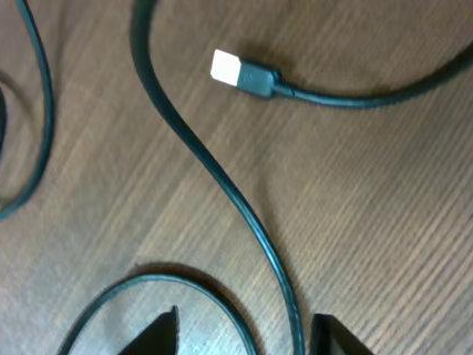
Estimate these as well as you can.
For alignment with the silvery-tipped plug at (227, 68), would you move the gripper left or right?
Left, I think.
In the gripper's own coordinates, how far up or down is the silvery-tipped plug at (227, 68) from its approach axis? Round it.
Go 2 inches up.
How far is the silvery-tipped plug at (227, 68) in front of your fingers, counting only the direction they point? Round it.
About 5 inches, forward only.
